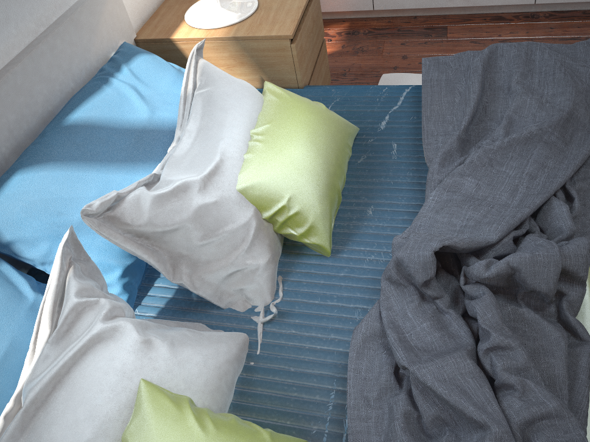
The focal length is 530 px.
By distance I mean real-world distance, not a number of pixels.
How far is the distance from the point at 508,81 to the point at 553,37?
108 centimetres

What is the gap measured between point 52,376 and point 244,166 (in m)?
0.59

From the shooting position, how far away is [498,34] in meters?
2.39

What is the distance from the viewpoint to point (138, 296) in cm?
136

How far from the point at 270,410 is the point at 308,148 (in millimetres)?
600

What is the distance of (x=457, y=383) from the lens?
0.95 meters

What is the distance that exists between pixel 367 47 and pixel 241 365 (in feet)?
5.91

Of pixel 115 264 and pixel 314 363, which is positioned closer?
pixel 314 363

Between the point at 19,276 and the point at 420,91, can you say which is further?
the point at 420,91

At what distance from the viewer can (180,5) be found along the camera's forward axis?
6.46 ft

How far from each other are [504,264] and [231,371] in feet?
1.90

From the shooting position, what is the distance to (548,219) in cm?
115

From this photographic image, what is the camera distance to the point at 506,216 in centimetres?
113

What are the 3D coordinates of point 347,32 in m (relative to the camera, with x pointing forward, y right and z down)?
(2.62, 0.27, -0.96)

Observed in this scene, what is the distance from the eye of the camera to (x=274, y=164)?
4.27ft

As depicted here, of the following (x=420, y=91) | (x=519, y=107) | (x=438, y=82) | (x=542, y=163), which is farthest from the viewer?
(x=420, y=91)

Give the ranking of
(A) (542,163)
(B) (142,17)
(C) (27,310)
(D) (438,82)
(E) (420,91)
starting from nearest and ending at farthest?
(C) (27,310) < (A) (542,163) < (D) (438,82) < (E) (420,91) < (B) (142,17)

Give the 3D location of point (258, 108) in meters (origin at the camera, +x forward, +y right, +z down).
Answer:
(1.46, -0.10, -0.31)

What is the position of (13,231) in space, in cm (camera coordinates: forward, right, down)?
(122, -63, 2)

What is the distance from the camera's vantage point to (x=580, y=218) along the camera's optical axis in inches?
45.8

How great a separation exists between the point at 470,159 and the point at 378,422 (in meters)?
0.62

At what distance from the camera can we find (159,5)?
2.04 metres

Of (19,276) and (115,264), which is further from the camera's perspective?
(115,264)
